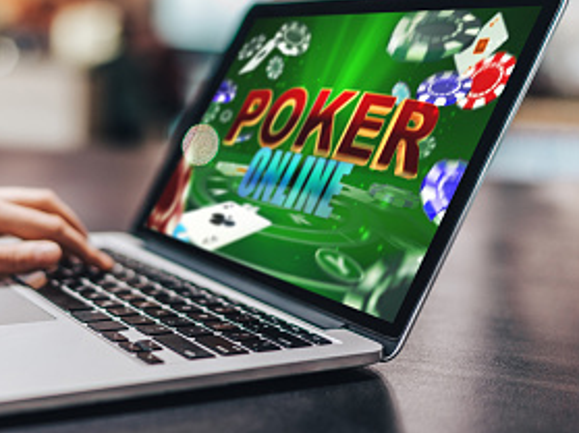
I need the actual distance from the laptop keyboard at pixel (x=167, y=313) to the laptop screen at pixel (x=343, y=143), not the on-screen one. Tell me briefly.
About 14.3 centimetres apart.

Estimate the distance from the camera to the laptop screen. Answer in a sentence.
The laptop screen sits about 71.6 centimetres away.

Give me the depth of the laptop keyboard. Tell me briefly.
65.9 centimetres.

